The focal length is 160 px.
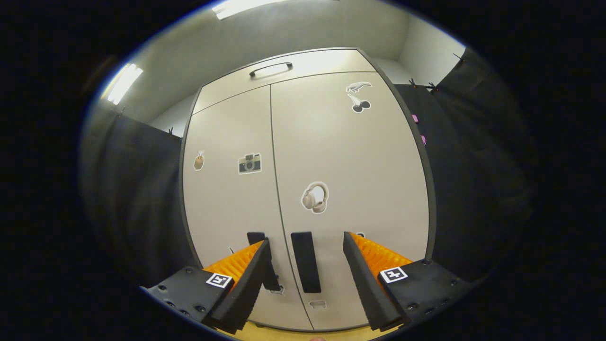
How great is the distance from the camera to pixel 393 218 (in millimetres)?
208

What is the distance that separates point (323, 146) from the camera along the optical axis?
9.61 inches

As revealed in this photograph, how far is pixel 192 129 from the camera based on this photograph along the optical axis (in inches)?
11.89

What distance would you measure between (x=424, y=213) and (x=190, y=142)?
537mm

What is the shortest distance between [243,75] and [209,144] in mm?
246

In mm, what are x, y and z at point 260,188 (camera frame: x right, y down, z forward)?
(-75, 28, 252)

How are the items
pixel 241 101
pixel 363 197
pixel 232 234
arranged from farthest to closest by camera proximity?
pixel 241 101 > pixel 232 234 > pixel 363 197

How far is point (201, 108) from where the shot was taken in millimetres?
312

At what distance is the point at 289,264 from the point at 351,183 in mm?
197

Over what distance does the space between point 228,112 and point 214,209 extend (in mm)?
246

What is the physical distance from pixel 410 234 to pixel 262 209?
0.268 meters

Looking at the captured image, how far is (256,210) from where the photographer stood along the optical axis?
249mm

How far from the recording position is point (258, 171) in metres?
0.257

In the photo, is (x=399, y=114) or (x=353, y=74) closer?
(x=399, y=114)

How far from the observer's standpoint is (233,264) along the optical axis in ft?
0.289

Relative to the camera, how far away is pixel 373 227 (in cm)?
21.2

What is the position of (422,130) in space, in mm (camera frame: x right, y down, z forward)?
(654, -278, 613)

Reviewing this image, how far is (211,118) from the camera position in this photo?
0.296m

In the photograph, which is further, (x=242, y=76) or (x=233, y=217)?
(x=242, y=76)

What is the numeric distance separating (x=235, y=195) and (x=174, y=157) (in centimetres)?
104.1

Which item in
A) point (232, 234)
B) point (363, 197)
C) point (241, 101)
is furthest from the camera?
point (241, 101)

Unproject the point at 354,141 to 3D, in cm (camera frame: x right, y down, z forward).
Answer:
(8.3, -6.2, 23.6)
